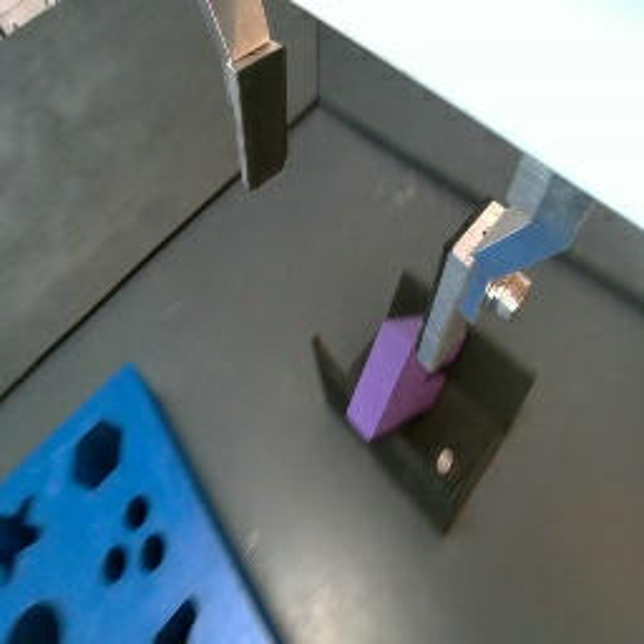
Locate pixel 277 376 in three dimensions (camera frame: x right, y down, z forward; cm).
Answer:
(-3.3, 3.5, 35.9)

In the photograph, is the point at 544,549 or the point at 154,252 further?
the point at 154,252

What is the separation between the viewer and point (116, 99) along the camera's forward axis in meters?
0.428

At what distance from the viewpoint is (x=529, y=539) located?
26.8cm

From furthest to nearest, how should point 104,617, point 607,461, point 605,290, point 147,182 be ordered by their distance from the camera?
point 147,182 → point 605,290 → point 607,461 → point 104,617

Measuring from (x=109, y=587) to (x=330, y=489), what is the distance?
15.8 centimetres

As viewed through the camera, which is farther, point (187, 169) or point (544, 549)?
point (187, 169)

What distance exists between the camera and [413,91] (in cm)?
43.7

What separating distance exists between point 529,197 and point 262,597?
0.268m

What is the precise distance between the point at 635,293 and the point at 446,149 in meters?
0.197

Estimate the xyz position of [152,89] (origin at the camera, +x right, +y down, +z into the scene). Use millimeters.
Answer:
(-183, -200, 441)

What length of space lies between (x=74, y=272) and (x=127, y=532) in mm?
249

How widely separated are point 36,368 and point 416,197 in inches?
16.80

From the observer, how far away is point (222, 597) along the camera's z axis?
23.8 cm

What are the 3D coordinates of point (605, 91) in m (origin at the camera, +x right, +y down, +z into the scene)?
(0.043, -0.026, 0.057)

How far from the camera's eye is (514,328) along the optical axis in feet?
1.114

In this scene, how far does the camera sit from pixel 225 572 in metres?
0.245

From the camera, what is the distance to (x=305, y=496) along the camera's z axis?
30.7 cm

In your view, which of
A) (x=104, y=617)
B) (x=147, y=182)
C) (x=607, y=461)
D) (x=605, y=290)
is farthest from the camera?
(x=147, y=182)

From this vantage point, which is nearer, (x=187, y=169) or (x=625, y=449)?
(x=625, y=449)

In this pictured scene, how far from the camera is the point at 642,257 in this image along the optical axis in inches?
12.63

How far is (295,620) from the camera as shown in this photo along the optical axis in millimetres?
271

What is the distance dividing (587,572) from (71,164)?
526 millimetres
